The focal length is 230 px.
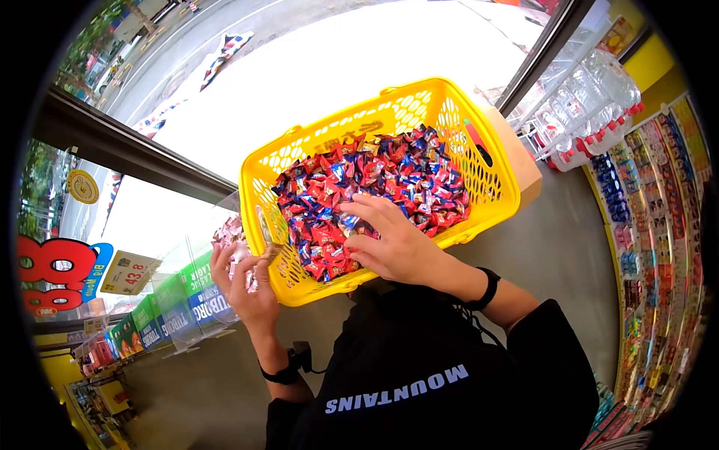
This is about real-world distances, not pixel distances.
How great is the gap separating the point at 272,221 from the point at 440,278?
338mm

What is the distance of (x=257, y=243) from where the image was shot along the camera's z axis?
1.234 ft

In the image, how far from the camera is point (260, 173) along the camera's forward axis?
0.43 metres

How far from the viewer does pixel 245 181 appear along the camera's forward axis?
0.39m

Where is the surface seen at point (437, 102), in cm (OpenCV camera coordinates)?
(14.9, -28.3, 42.3)

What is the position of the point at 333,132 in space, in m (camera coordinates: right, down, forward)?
(-0.070, -0.205, 0.429)

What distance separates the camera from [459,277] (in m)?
0.31

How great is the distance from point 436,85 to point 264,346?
56.2 cm

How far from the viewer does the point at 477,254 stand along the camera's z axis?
1.76 metres

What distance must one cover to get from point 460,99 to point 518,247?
1.47m

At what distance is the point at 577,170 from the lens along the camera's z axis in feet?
5.46

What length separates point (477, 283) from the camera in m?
0.32

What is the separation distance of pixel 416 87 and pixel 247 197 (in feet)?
1.28

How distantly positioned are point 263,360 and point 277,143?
39.2cm

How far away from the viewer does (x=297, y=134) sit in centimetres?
39.5

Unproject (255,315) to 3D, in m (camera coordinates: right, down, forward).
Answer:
(-0.159, 0.116, 0.280)

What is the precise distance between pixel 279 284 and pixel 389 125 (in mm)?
402

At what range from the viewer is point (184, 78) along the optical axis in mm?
2829
